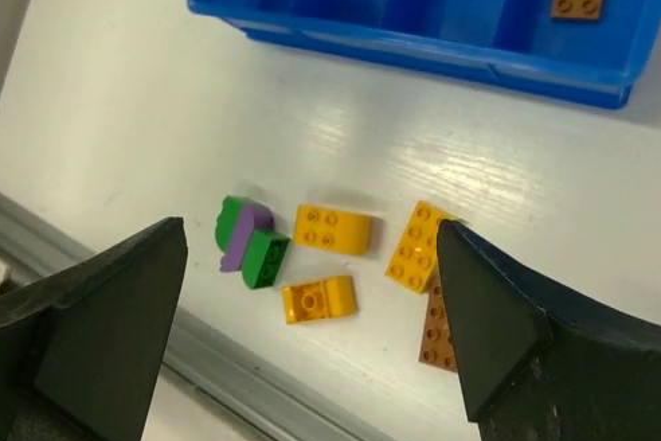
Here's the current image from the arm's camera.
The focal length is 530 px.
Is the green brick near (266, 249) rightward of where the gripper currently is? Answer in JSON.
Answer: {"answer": false}
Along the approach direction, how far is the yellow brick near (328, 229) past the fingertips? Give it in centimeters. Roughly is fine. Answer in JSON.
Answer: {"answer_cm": 14}
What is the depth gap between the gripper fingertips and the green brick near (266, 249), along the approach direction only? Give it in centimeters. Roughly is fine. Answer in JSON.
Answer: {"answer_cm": 15}
